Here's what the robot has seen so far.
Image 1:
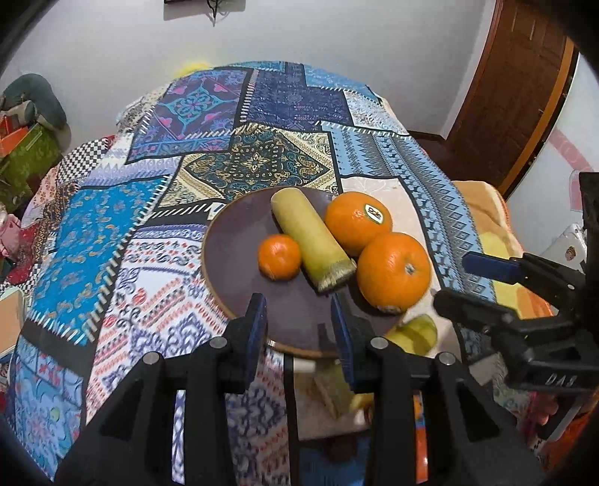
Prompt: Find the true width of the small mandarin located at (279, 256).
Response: Looks like 1.4 inches.

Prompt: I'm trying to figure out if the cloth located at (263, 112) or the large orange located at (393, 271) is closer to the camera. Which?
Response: It looks like the large orange is nearer.

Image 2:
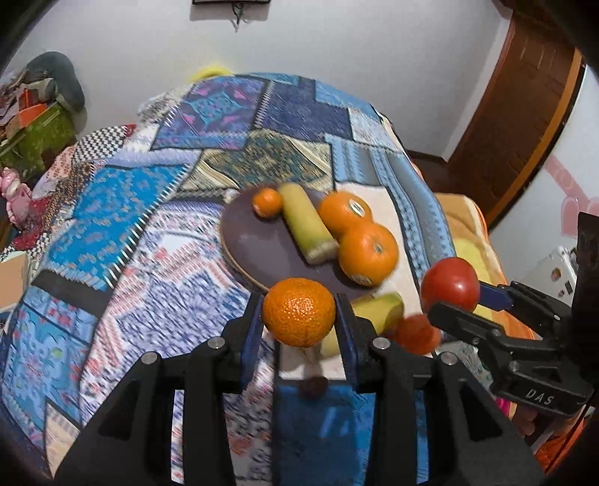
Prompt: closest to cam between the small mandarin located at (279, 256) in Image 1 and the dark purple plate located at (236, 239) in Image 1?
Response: Pretty sure it's the small mandarin.

